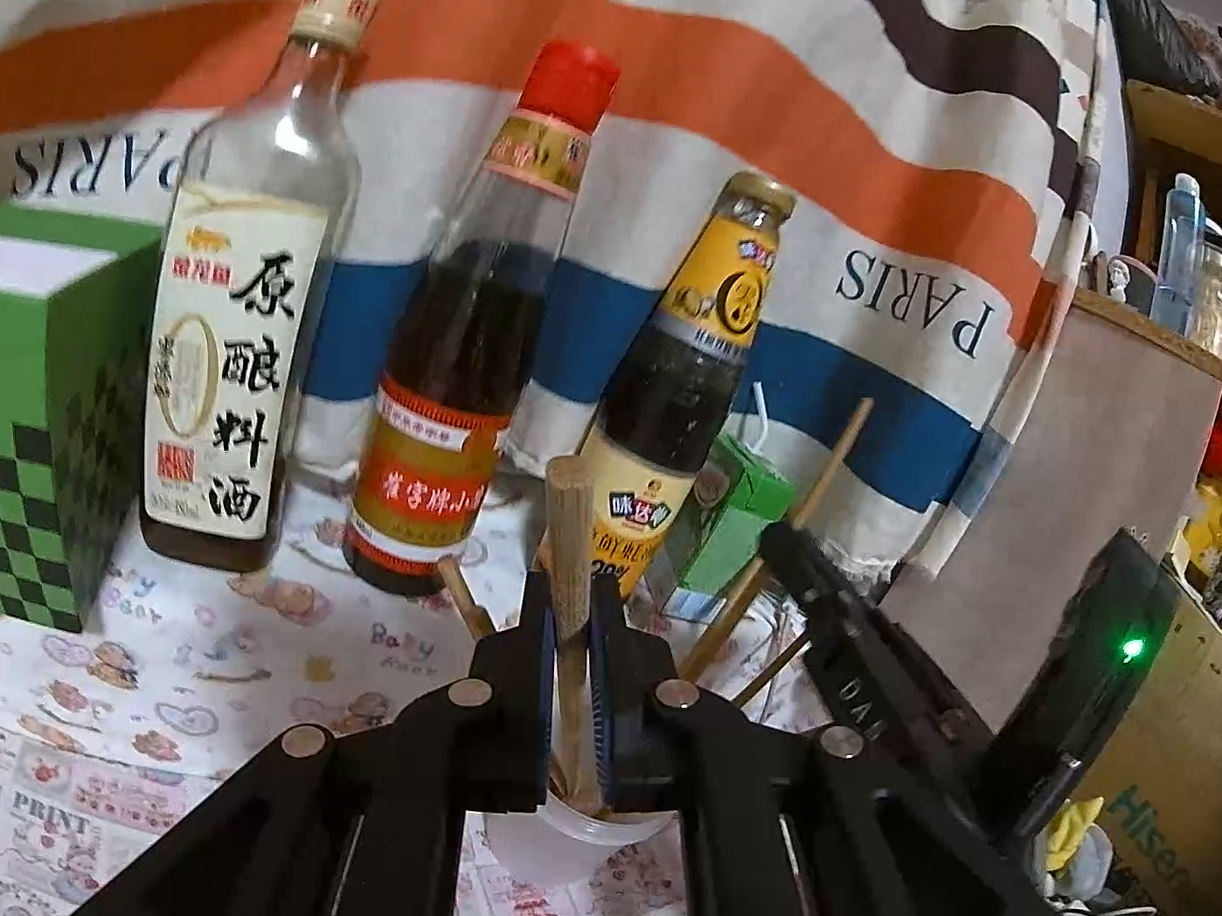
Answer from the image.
Looking at the red-capped dark bottle at column 471, row 357 and the yellow-labelled bottle at column 681, row 400, the camera sits closer to the red-capped dark bottle.
Going straight from the red-capped dark bottle at column 471, row 357 to the yellow-labelled bottle at column 681, row 400 covers 9.8cm.
The red-capped dark bottle at column 471, row 357 measures 5.4cm across.
